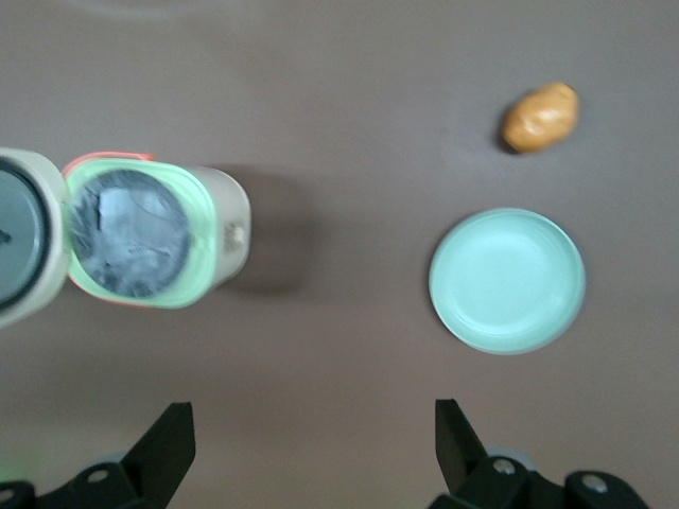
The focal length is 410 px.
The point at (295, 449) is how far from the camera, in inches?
Depth: 26.1 inches.
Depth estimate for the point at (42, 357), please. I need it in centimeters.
About 69.2 centimeters from the camera.
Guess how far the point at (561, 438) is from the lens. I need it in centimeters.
Somewhere near 60.3 centimeters.
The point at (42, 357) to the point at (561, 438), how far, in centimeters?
I get 84.9 centimeters.
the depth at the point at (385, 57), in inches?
It's about 21.1 inches away.
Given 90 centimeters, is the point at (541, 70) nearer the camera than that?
yes
